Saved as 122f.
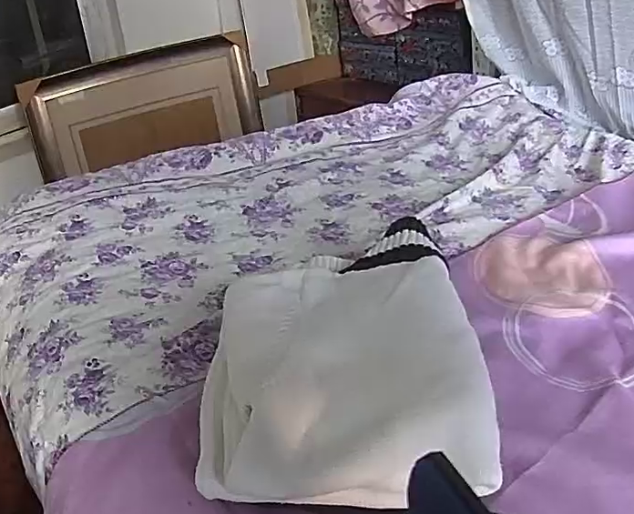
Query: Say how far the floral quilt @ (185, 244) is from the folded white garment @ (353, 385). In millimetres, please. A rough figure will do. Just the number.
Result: 372
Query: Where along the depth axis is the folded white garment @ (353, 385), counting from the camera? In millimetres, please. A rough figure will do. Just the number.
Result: 325
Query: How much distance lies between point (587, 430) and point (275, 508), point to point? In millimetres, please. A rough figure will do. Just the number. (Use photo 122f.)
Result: 234
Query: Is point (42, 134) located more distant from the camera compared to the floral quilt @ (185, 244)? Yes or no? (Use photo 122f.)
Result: yes
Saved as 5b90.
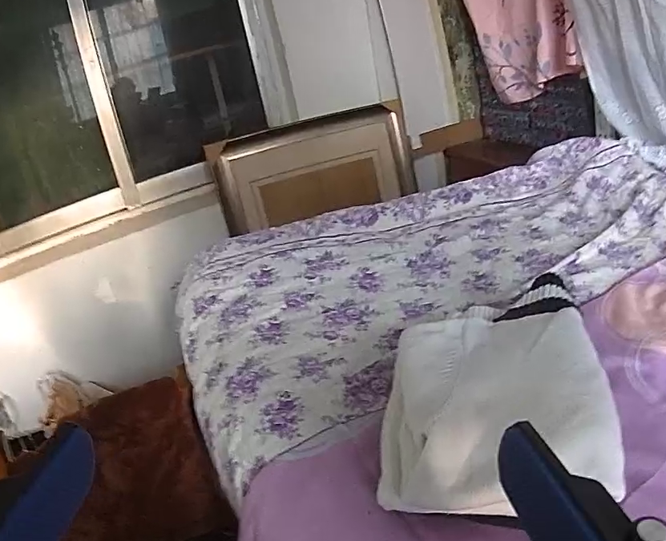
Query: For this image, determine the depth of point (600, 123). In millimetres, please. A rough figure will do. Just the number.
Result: 1125
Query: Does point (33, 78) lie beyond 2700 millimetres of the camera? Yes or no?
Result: no
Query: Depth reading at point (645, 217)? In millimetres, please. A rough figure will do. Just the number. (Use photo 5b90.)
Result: 735
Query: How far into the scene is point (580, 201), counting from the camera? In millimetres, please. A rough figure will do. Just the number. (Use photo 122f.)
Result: 688
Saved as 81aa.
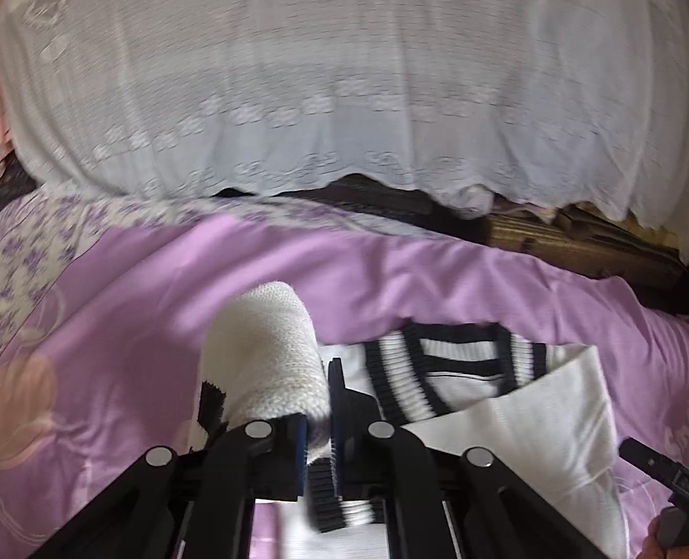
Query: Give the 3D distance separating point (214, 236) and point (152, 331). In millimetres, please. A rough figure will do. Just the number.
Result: 161
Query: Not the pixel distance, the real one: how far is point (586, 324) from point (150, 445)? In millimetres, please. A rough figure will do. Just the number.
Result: 523
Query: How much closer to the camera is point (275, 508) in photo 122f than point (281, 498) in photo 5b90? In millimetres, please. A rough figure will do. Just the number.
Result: 71
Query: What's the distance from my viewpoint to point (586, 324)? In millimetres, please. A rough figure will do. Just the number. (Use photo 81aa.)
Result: 340
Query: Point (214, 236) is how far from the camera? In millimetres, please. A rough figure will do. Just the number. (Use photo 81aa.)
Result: 404
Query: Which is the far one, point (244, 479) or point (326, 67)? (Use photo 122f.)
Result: point (326, 67)
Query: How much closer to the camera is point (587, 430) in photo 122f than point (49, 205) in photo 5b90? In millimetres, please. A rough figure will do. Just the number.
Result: 1093
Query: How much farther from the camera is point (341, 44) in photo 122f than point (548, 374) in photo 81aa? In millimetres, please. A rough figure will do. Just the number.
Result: 1417
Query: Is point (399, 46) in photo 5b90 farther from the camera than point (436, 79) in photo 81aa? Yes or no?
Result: yes
